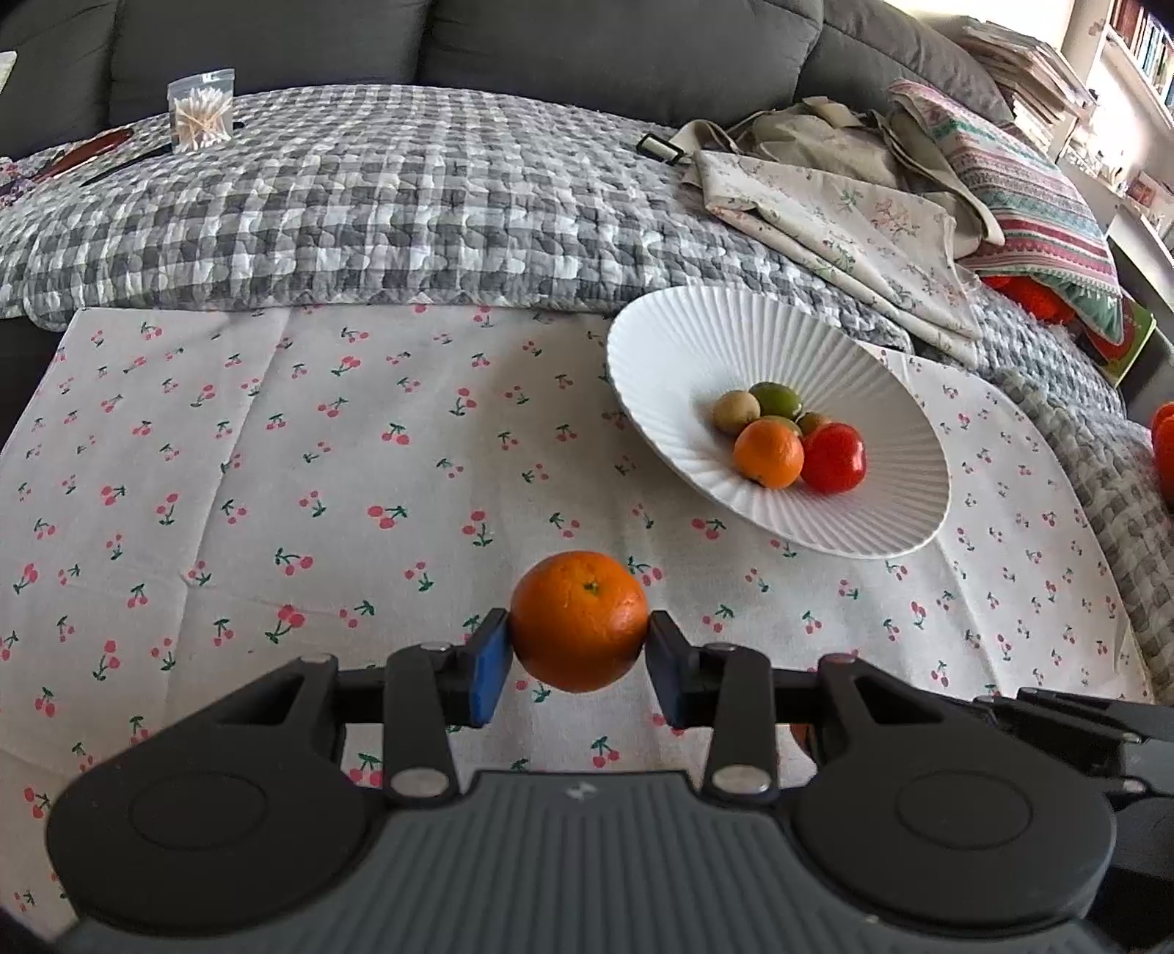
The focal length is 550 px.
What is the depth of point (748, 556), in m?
0.258
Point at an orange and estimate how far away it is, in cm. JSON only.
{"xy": [577, 607], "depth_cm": 13.7}
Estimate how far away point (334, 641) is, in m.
0.194
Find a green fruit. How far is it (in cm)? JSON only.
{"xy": [776, 398], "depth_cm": 30.1}
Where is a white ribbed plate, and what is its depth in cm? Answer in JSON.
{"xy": [682, 346], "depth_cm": 32.0}
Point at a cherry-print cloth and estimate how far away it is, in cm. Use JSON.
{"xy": [226, 498], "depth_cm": 22.0}
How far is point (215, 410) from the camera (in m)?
0.250
